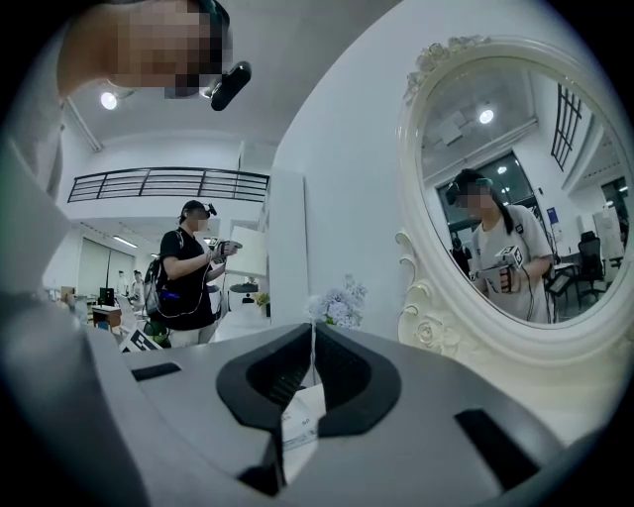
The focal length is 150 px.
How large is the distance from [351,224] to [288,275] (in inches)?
19.97

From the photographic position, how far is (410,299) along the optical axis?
30.7 cm

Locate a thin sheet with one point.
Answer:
[297,424]

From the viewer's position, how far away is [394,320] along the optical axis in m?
0.351

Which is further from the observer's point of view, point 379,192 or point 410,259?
point 379,192

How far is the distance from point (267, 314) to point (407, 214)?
1391 mm

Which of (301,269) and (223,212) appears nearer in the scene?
(301,269)

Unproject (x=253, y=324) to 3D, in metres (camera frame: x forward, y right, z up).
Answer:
(1.139, -0.555, -0.634)

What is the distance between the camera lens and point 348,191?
0.582 metres

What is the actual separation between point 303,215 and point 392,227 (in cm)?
72.9

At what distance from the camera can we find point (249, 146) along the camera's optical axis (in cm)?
377.6

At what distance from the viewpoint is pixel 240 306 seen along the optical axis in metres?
1.833

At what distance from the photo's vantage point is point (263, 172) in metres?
3.773

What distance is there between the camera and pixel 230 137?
11.074ft

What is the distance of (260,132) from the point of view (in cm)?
357.0

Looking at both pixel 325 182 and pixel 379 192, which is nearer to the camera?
pixel 379 192

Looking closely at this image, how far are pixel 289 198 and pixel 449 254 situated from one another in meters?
0.966

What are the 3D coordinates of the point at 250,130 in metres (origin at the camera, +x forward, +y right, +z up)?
(3.412, -1.964, 3.445)
